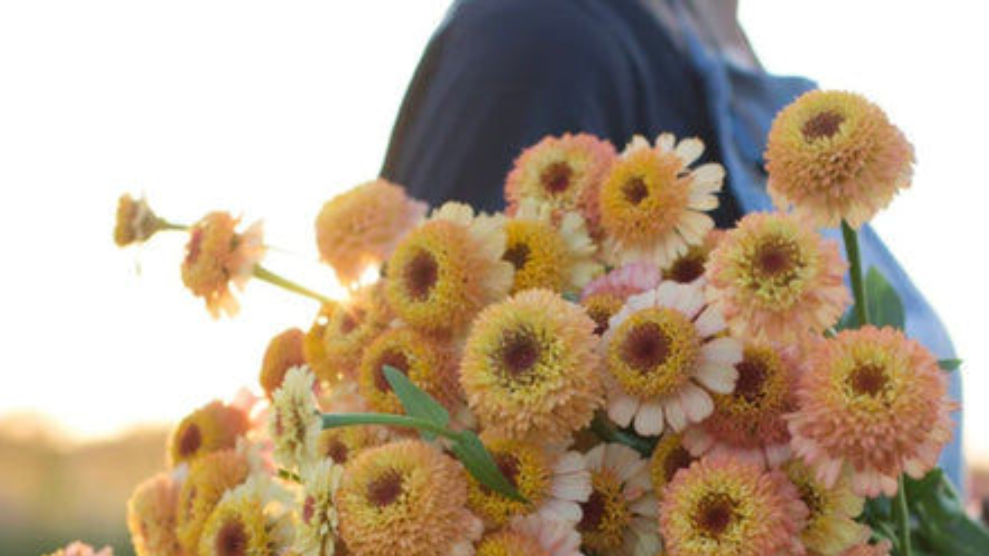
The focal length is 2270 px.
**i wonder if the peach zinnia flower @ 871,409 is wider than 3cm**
Yes

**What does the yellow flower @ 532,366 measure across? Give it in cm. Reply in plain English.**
Probably around 6.8cm.

